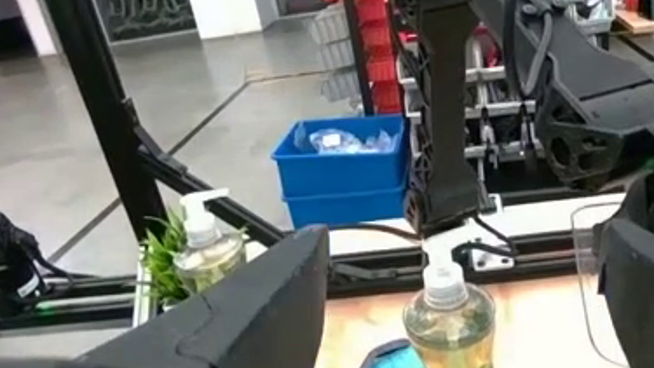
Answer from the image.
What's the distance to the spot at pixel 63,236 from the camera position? It's 10 ft away.
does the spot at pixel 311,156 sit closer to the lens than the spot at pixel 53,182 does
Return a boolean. True
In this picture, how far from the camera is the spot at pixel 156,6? 19 ft, roughly.
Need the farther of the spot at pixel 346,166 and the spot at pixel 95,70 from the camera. The spot at pixel 346,166 lies farther out.
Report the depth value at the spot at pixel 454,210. It's about 2 ft away.
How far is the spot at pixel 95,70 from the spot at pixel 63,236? Looks like 9 ft.
